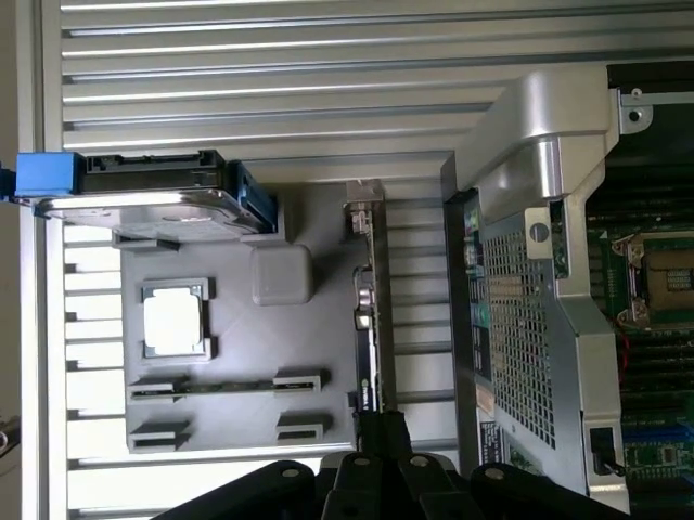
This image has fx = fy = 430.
Looking at the processor chip at (x=176, y=321) and the gpu at (x=373, y=309), the camera sits closer to the gpu.
Looking at the memory stick at (x=222, y=385) and point (x=258, y=493), the camera sits closer to point (x=258, y=493).
Looking at the tray at (x=313, y=365) and the hard drive at (x=163, y=199), the camera sits closer to the hard drive.
Looking at point (x=651, y=30) and point (x=515, y=236), the camera sits closer to point (x=515, y=236).
Looking at point (x=482, y=285) and point (x=542, y=148), the camera sits closer to point (x=542, y=148).
Point (x=303, y=119) has a depth from the camera of 361 mm.
